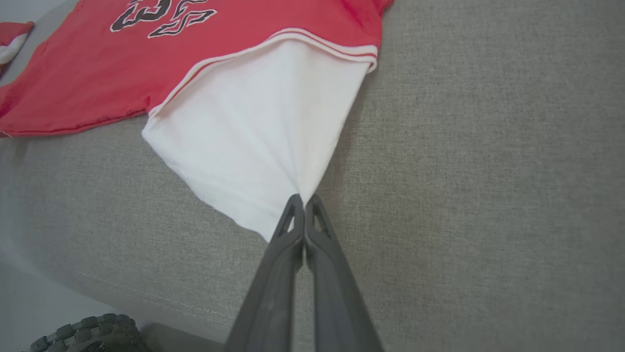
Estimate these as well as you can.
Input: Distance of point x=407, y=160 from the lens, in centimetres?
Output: 12.4 centimetres.
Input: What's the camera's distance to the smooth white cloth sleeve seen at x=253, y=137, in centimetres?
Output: 13.7 centimetres.
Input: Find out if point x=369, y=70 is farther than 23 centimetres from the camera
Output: No.
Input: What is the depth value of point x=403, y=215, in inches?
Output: 4.6 inches.
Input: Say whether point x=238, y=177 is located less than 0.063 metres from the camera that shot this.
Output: No.
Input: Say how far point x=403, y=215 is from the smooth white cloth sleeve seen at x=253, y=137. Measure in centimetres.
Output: 9.1 centimetres.
